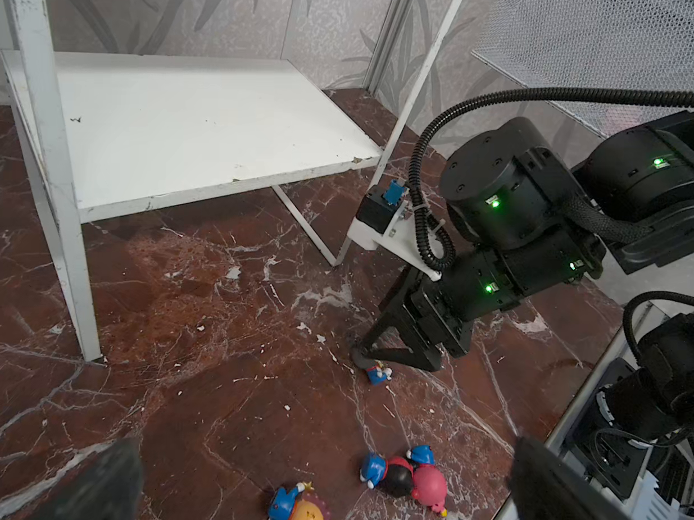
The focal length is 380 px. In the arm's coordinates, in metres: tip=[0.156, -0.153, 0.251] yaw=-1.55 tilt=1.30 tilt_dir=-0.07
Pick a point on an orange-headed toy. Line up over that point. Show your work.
Orange-headed toy: pixel (301, 519)
Going straight down, the gripper lands: below the image
Error right in the image ≈ 0.054 m
Error up in the image ≈ 0.040 m
Image right, in the arm's axes = (cos(yaw), sin(yaw)) = (cos(-1.55), sin(-1.55)) = (0.021, -1.000)
Image up, in the arm's axes = (-sin(yaw), cos(yaw)) = (1.000, 0.021)
Move = error right × image right + error up × image up = 0.054 × (0.021, -1.000) + 0.040 × (1.000, 0.021) = (0.041, -0.053) m
Goal = tip + move = (0.156, -0.153) + (0.041, -0.053) = (0.197, -0.206) m
Distance to move = √(0.041² + (-0.053)²) = 0.067 m
Already lined up (within 0.02 m)? 0.067 ≥ 0.02, so no
